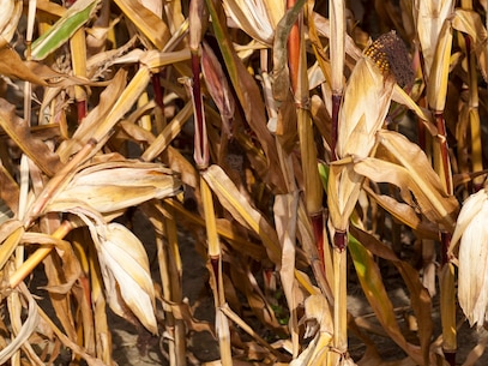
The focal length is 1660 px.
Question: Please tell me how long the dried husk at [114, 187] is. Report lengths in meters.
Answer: approx. 0.18 metres

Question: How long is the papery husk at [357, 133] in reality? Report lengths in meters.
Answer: approx. 0.21 metres

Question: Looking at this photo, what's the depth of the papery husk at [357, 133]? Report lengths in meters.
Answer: approx. 2.06 metres

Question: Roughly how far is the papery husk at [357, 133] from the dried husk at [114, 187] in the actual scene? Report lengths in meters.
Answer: approx. 0.45 metres

